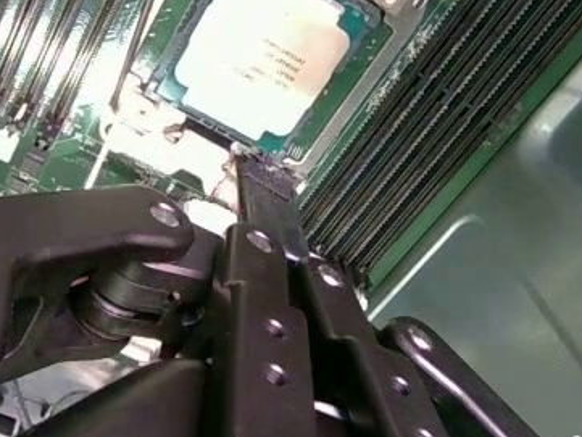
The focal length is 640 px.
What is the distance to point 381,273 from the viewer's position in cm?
25.1

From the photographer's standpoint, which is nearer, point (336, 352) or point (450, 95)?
point (336, 352)

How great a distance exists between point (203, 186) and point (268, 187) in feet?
0.200

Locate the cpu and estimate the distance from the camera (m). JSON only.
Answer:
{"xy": [278, 36], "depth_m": 0.192}

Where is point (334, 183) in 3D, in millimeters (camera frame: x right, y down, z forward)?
(15, -12, 227)

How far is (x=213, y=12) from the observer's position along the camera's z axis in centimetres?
18.6

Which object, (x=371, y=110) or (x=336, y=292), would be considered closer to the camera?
(x=336, y=292)

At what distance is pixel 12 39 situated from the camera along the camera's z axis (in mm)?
185

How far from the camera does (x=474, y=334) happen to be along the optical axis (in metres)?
0.206

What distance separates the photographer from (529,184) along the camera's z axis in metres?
0.217

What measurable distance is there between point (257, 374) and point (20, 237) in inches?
1.49

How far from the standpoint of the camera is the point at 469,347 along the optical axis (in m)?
0.206

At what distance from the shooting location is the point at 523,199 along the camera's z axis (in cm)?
21.7

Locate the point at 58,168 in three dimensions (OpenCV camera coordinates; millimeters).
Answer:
(-81, -18, 214)

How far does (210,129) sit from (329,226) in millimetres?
58

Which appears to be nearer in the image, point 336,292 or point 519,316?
point 336,292

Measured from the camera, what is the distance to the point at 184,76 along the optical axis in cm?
19.5
